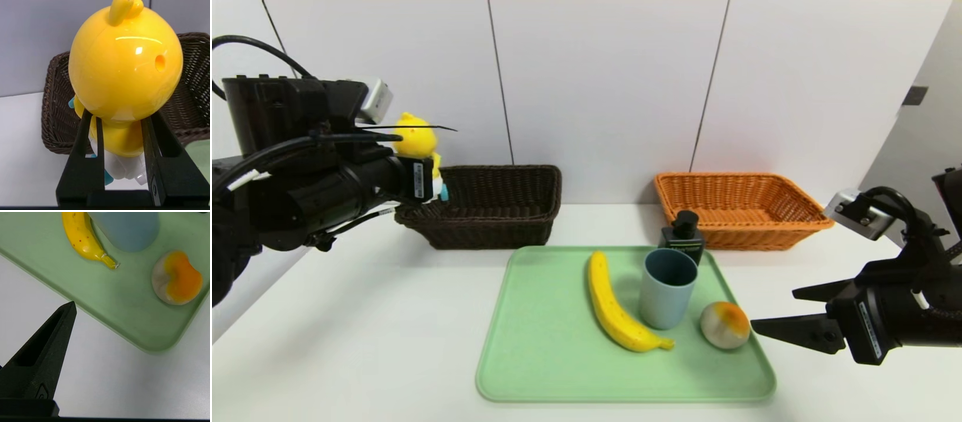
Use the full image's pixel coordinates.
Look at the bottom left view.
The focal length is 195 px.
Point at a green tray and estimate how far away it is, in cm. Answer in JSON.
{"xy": [124, 308], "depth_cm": 25.3}
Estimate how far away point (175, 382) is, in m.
0.236
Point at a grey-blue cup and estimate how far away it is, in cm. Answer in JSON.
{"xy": [124, 227], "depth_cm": 18.4}
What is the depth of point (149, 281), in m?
0.250
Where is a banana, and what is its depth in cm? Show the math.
Pixel: (79, 234)
Edges: (73, 247), (94, 234)
Size in the image = √((94 − 73)² + (247 − 234)²) = 25 px
True size ≈ 3.1 cm
Distance = focal length × true size ÷ size in the image = 195 × 3.1 ÷ 25 = 24.2 cm
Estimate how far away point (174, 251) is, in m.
0.202
